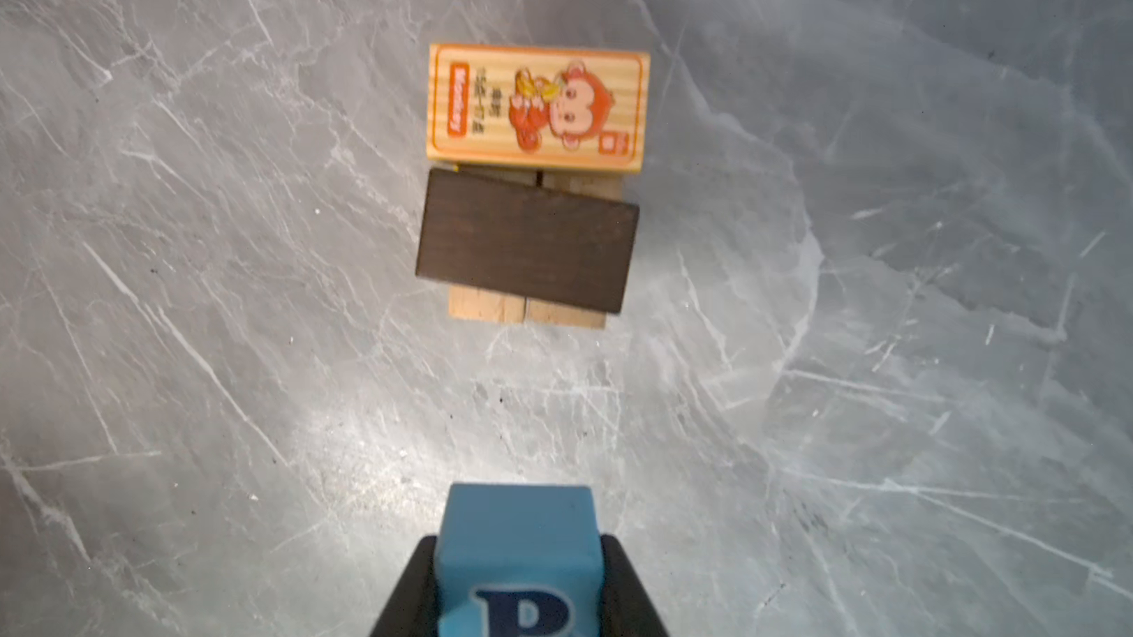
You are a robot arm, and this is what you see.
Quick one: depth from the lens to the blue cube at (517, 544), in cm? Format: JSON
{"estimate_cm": 8.1}

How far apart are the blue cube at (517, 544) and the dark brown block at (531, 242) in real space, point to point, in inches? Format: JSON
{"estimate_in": 2.9}

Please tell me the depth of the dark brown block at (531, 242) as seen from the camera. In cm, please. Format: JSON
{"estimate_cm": 13.1}

